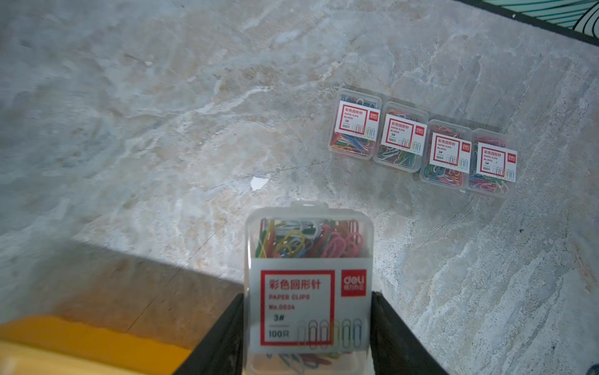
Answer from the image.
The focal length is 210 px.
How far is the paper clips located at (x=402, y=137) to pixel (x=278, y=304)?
Around 21.8 cm
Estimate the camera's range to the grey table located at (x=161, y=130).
Around 24.2 cm
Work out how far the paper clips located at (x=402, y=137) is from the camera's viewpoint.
Around 23.8 cm
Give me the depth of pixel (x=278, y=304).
Around 8.3 cm
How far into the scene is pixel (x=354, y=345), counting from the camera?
Around 8.5 cm
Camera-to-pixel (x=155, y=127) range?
Around 24.2 cm
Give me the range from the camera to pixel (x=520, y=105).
Around 28.5 cm
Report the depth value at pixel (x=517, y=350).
Around 23.7 cm
